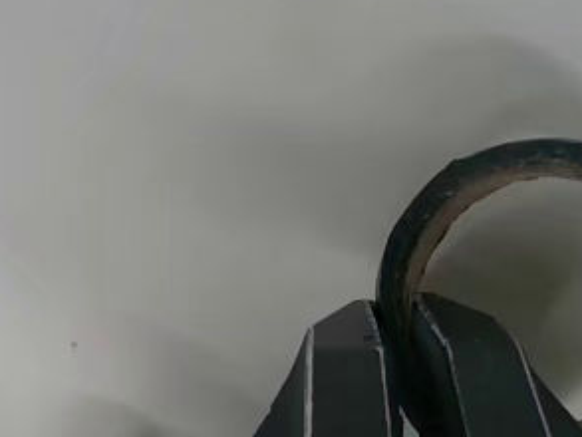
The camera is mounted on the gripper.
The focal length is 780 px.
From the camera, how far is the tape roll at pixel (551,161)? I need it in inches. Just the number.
3.6
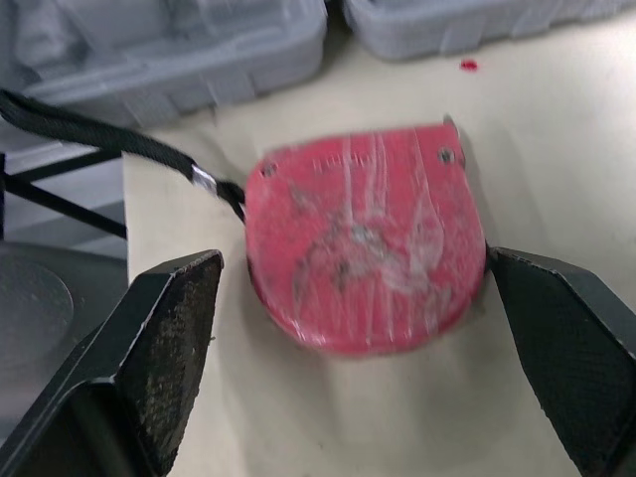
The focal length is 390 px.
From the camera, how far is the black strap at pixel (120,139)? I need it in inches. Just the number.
4.2
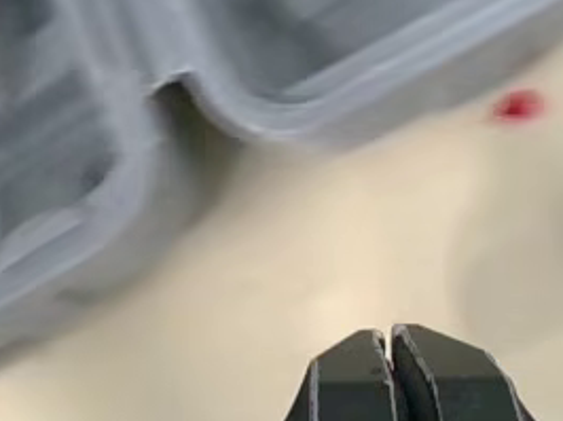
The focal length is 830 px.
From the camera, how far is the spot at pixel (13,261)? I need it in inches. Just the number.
4.8
